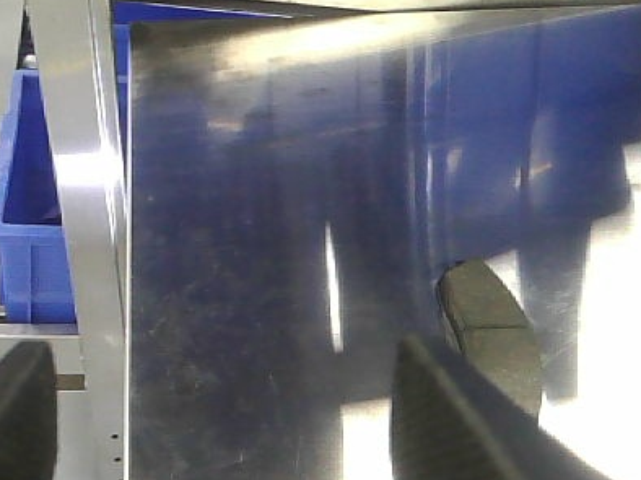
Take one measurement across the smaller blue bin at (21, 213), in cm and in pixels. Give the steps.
Physical size ≈ 28.2 cm
Opposite edges: (6, 113), (39, 322)
Apparent size = √((39 − 6)² + (322 − 113)²) = 212 px
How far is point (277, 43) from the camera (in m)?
0.64
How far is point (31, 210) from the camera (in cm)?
105.7
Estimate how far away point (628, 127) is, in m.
0.56
